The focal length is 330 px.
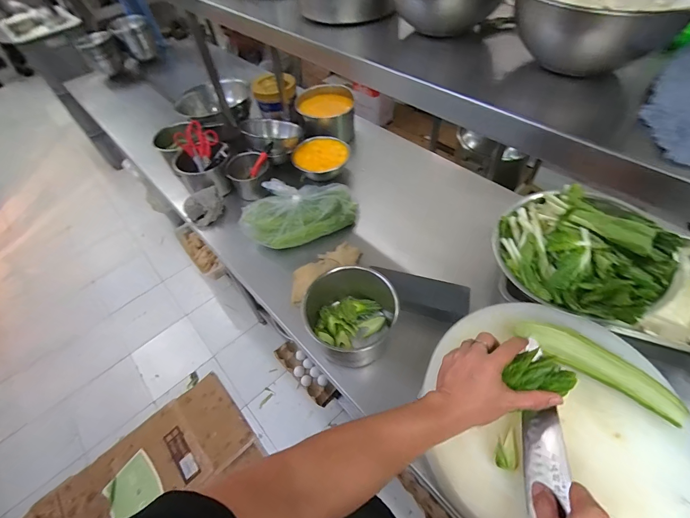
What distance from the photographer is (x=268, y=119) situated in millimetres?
1063

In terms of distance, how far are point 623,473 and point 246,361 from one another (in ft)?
4.836

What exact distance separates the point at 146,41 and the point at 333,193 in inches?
66.91

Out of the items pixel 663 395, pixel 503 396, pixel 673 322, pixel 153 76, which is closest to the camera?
pixel 503 396

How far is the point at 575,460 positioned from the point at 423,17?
0.623 metres

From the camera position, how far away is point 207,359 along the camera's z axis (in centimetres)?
163.6

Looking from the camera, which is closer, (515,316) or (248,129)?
(515,316)

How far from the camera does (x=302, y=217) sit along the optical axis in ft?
2.734

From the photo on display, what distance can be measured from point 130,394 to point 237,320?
0.656 metres

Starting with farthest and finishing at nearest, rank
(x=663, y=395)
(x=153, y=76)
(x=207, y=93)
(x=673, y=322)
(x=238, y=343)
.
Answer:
(x=153, y=76)
(x=238, y=343)
(x=207, y=93)
(x=673, y=322)
(x=663, y=395)

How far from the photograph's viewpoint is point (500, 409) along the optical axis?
0.416m

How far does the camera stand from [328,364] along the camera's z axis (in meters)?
0.692

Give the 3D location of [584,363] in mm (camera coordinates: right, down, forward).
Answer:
(370, 162, 510)

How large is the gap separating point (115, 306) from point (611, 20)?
2383 mm

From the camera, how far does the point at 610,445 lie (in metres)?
0.451

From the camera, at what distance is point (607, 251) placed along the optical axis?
0.597 metres

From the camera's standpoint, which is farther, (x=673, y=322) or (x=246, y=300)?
(x=246, y=300)

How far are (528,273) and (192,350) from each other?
1.596 metres

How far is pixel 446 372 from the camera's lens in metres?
0.463

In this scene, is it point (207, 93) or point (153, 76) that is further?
point (153, 76)

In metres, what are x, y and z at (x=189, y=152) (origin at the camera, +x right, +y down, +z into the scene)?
(-0.466, -0.321, 0.989)

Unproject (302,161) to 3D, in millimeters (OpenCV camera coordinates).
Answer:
(-126, -287, 971)

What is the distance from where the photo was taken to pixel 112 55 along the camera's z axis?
162.4 centimetres
